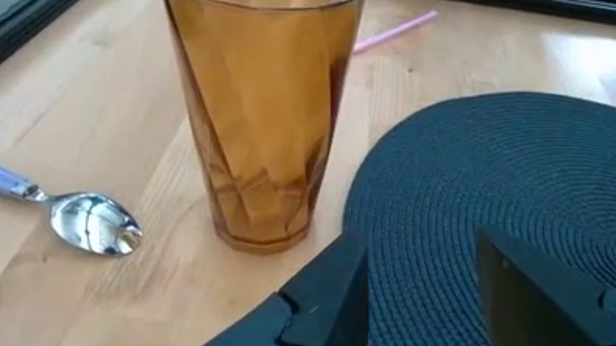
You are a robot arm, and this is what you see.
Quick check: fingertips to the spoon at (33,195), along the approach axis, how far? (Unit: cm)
17.7
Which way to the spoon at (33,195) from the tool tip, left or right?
left
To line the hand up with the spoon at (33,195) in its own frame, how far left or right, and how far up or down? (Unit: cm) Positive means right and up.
(-21.5, -7.0)
